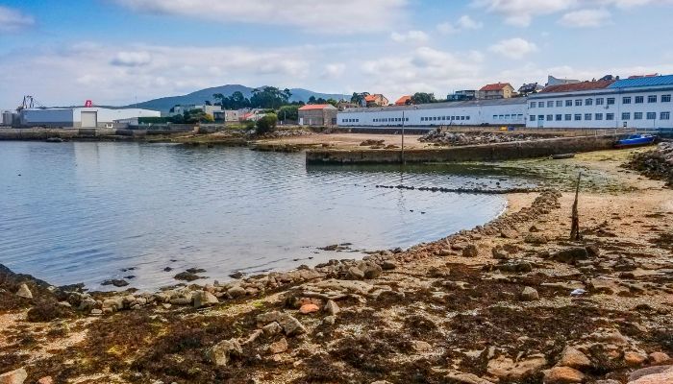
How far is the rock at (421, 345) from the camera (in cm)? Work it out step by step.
Edges: (411, 346), (431, 346)
Actual span ≈ 35.7 cm
Span in pixels = 431 − 411 = 20 px
Focal length ≈ 550 px
Distance = focal length × actual span ÷ span in pixels = 550 × 35.7 ÷ 20 = 981.8 cm
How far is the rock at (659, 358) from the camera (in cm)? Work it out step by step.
Edges: (648, 358), (672, 358)
Actual span ≈ 38.3 cm
Span in pixels = 672 − 648 = 24 px
Distance = focal length × actual span ÷ span in pixels = 550 × 38.3 ÷ 24 = 877.7 cm
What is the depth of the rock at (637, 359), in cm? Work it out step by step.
Edges: (623, 354), (648, 359)
Actual span ≈ 39.3 cm
Span in pixels = √((648 − 623)² + (359 − 354)²) = 25 px
Distance = focal length × actual span ÷ span in pixels = 550 × 39.3 ÷ 25 = 864.6 cm
